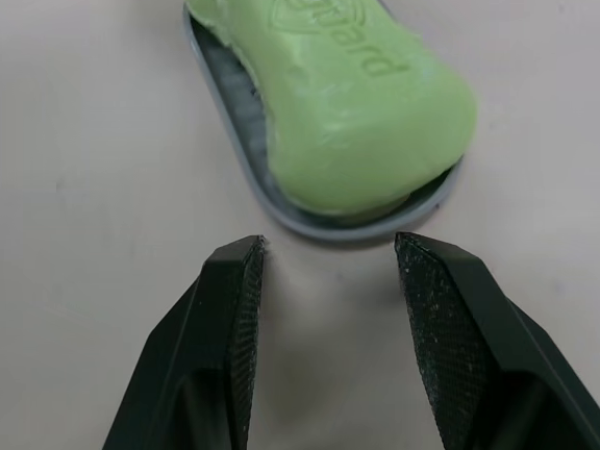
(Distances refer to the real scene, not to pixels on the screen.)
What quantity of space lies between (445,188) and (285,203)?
43 mm

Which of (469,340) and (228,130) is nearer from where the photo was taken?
(469,340)

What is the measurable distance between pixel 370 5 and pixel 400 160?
4.4 cm

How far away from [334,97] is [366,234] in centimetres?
3.7

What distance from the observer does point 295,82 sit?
8.7 centimetres

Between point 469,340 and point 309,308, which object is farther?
point 309,308

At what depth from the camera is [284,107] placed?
0.09 meters

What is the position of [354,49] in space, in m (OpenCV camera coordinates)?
(0.012, -0.040, 0.092)

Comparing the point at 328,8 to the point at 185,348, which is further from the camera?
the point at 328,8

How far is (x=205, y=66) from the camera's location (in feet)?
0.42

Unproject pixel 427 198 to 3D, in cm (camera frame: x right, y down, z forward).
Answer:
(3.3, -0.7, 10.7)

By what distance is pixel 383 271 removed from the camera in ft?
0.34

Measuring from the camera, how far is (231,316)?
0.07 m

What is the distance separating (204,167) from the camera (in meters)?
0.12

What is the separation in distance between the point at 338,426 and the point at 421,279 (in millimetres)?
36

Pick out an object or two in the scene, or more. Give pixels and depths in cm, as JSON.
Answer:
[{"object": "soap", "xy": [352, 83], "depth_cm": 8.4}]

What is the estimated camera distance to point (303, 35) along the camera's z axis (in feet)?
0.30

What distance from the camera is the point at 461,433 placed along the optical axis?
6.7 centimetres
